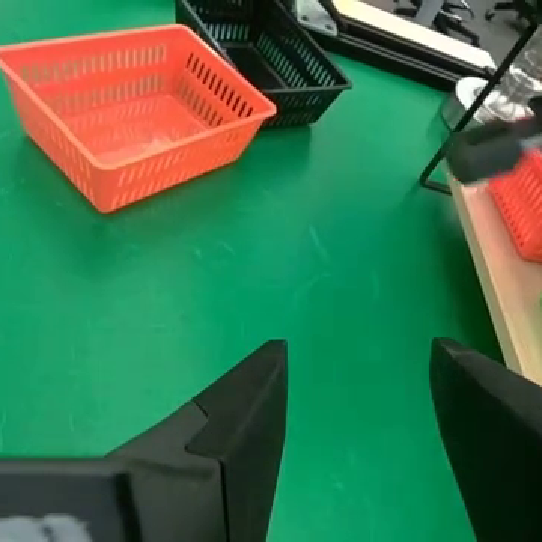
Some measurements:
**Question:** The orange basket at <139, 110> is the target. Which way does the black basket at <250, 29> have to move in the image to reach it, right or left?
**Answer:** left

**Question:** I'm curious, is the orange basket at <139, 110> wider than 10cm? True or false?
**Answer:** True

